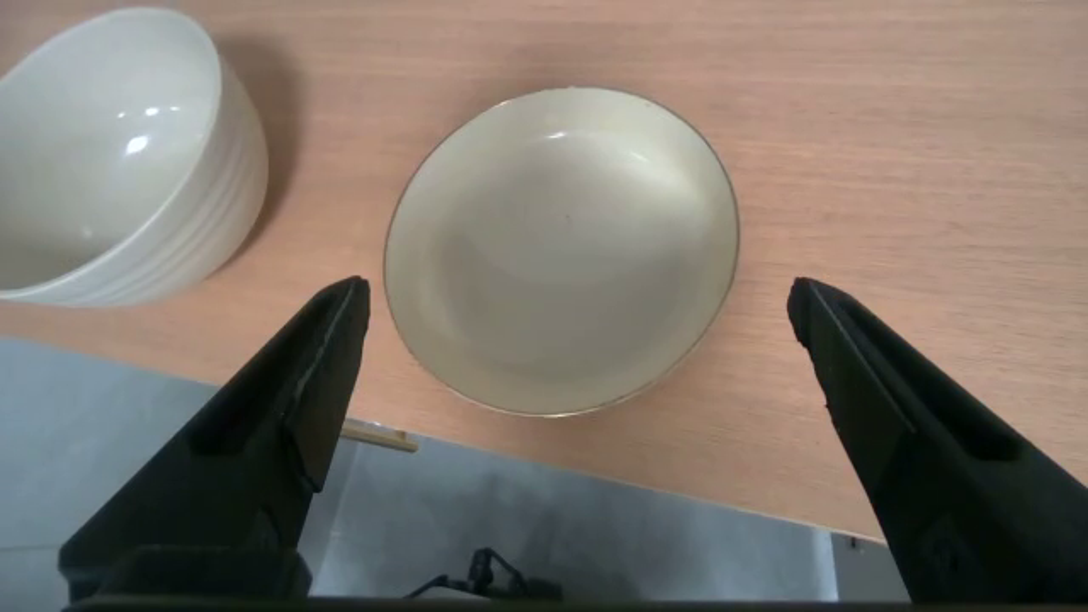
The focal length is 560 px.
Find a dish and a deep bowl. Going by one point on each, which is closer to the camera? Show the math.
Dish: at (561, 247), depth ~ 23.6 cm
Deep bowl: at (118, 153), depth ~ 29.6 cm
Depths: 23.6 < 29.6
Answer: dish
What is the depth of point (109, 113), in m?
0.29
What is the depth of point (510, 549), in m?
0.95
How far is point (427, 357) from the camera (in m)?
0.22
